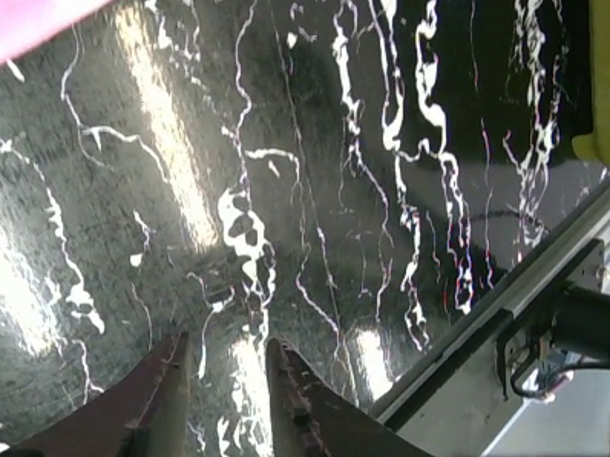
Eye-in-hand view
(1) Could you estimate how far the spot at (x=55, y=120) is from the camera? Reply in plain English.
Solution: The spot at (x=55, y=120) sits 229 mm from the camera.
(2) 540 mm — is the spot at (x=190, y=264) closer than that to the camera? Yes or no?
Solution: yes
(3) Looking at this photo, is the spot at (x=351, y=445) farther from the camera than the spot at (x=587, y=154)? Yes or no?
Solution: no
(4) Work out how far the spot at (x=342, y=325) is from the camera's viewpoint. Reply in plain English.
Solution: The spot at (x=342, y=325) sits 386 mm from the camera.
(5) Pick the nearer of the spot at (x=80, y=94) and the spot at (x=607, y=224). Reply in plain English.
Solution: The nearer to the camera, of the spot at (x=80, y=94) and the spot at (x=607, y=224), is the spot at (x=80, y=94).
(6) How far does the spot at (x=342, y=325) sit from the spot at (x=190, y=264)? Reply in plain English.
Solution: The distance of the spot at (x=190, y=264) from the spot at (x=342, y=325) is about 133 mm.
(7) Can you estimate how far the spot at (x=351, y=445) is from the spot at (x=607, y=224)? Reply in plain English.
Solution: distance from the spot at (x=607, y=224) to the spot at (x=351, y=445) is roughly 680 mm
